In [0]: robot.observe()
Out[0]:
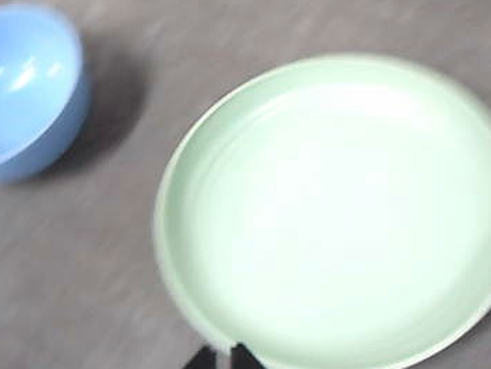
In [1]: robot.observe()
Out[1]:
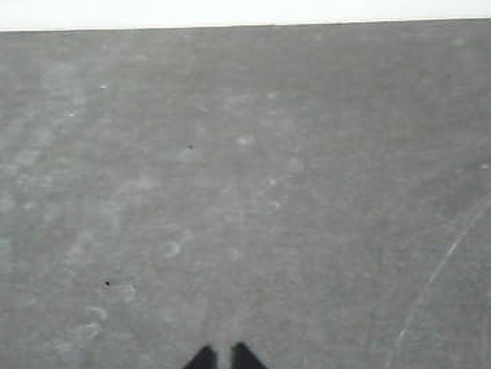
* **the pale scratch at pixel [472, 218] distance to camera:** 368 mm
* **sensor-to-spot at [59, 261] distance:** 346 mm
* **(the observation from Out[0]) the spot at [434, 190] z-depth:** 365 mm
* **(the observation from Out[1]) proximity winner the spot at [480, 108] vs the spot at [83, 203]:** the spot at [83, 203]
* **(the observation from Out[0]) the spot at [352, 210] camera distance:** 371 mm
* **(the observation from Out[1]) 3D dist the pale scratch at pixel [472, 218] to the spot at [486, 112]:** 151 mm
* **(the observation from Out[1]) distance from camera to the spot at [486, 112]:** 489 mm
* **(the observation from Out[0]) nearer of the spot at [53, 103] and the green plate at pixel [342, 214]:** the green plate at pixel [342, 214]
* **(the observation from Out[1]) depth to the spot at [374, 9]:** 681 mm
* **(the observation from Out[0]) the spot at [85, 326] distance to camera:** 378 mm
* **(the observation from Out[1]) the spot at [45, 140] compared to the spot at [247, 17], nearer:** the spot at [45, 140]
